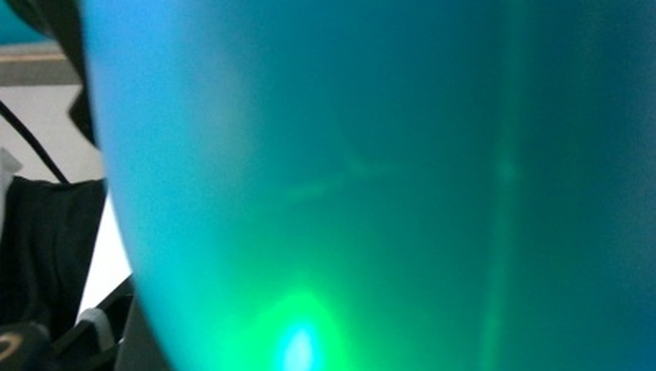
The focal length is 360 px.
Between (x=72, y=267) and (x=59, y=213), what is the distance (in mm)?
62

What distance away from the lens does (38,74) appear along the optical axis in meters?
1.132

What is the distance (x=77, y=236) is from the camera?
1.117ft

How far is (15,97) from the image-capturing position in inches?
42.04

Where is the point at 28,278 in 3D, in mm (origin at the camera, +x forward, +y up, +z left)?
(327, -88, 282)

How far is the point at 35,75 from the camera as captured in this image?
1.126 metres

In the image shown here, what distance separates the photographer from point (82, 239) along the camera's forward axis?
0.339 m

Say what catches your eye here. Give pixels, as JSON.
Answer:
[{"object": "close blue bottle", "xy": [367, 174]}]

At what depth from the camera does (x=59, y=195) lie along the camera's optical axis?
1.189ft

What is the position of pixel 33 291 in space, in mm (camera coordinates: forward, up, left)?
(322, -99, 273)

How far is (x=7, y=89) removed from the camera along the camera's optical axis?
1.086 meters

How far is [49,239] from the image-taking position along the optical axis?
34.1 cm
